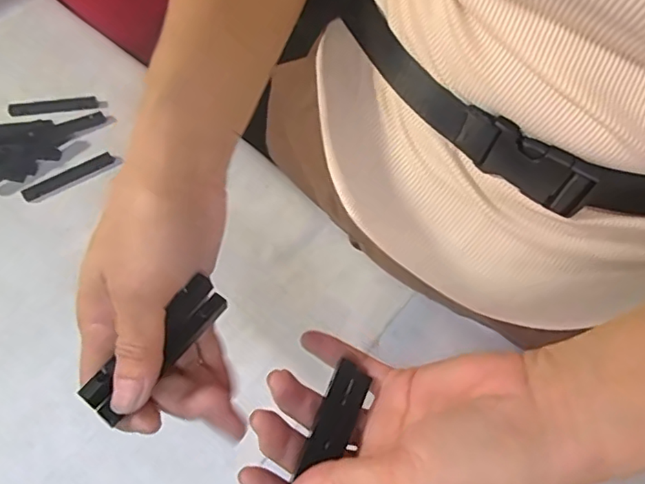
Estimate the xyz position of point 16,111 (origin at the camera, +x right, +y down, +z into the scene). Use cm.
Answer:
(-27.3, -11.6, 46.9)

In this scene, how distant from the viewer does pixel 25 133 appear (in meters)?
0.45

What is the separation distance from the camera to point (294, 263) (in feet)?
1.43

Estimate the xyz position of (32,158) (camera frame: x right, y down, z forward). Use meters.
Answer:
(-0.243, -0.070, 0.443)

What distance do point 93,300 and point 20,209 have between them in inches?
10.23

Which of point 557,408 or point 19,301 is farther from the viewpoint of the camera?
point 19,301

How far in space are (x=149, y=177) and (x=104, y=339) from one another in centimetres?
7.3

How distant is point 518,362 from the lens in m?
0.23

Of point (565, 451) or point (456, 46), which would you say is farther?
point (456, 46)

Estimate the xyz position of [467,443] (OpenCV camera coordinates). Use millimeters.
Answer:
(51, 71, 203)

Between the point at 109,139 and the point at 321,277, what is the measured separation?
0.22m

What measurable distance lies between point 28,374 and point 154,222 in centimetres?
23.4

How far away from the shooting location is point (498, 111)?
253 mm

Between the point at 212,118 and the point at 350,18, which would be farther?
the point at 350,18

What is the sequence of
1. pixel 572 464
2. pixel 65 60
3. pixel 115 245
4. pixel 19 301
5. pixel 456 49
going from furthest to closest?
1. pixel 65 60
2. pixel 19 301
3. pixel 456 49
4. pixel 115 245
5. pixel 572 464

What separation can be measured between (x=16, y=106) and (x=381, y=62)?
0.35 m

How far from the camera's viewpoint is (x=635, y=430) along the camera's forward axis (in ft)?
0.65

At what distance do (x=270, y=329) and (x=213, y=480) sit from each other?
107 millimetres

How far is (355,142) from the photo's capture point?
322 mm

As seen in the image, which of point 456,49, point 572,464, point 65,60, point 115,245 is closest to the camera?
point 572,464

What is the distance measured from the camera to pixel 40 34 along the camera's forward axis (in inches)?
20.30

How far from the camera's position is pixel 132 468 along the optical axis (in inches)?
14.20

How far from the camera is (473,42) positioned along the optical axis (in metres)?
0.24
